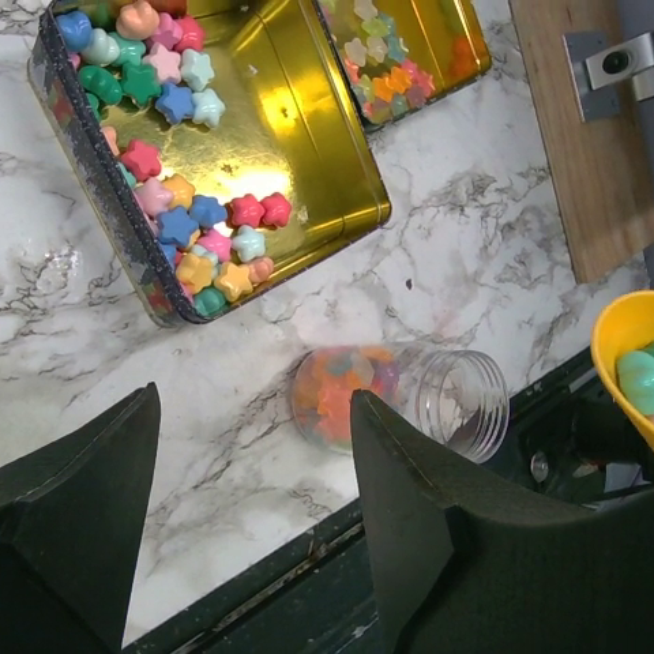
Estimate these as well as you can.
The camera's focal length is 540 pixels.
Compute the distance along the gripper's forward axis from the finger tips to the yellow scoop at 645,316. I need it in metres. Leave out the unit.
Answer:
0.052
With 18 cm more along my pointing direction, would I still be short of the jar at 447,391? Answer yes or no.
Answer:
no
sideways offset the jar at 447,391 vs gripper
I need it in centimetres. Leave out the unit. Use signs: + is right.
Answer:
9.5
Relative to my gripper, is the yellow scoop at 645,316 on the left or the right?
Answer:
right
